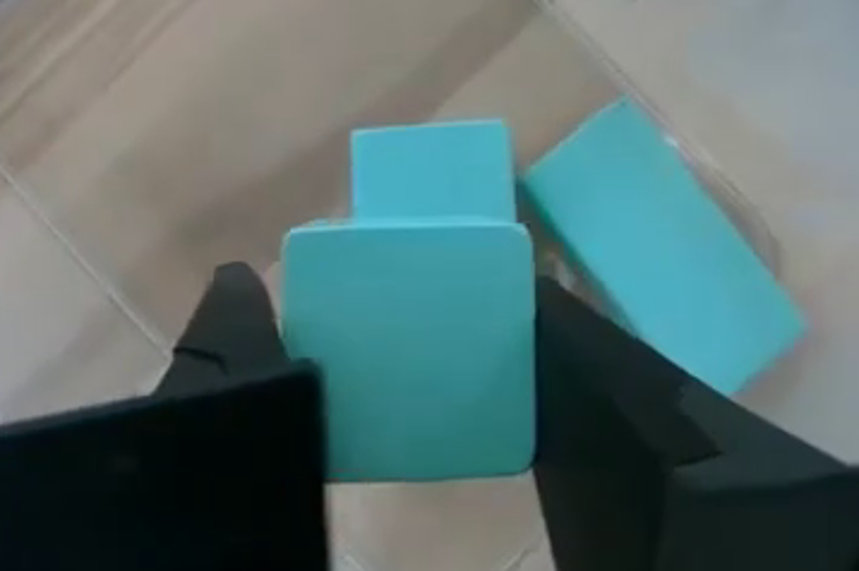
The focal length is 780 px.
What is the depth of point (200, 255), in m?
0.180
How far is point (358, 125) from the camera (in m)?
0.180
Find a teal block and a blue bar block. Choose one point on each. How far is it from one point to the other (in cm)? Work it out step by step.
Teal block: at (658, 248), depth ≈ 15.2 cm
Blue bar block: at (430, 166), depth ≈ 14.3 cm
Gap in the image plane ≈ 4.7 cm
Depth gap = 15.2 - 14.3 = 0.9 cm
Straight-line distance = √(gap in the image plane² + depth gap²) = √(4.7² + 0.9²) = 4.8 cm
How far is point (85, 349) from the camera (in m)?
0.180
